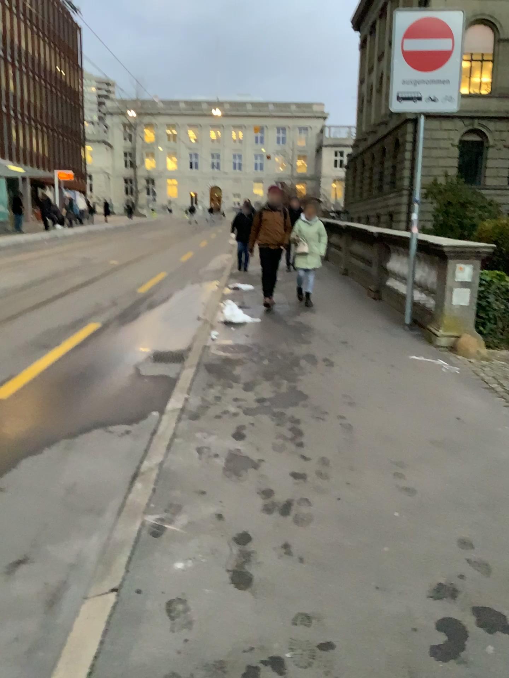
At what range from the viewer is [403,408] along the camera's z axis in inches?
165

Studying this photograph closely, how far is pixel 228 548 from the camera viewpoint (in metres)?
2.52

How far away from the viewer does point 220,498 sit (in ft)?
9.73

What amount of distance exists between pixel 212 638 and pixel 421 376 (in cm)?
347

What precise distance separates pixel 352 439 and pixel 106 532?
1656 mm

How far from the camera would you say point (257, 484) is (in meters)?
3.10

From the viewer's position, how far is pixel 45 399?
15.1ft

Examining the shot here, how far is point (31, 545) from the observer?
2693mm

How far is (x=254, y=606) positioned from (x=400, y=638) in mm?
540

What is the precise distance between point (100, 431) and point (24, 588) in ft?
5.52

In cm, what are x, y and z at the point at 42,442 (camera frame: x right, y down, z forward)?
(-144, 76, 387)

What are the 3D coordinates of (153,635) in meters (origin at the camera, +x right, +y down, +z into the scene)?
(-0.36, 1.09, 2.02)

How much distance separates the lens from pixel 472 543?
99.2 inches

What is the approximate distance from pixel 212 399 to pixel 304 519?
1.83m

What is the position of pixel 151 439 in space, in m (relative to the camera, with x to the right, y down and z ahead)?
(-0.70, 0.74, 3.87)

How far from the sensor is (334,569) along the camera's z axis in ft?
7.75

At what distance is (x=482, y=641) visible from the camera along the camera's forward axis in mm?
1967
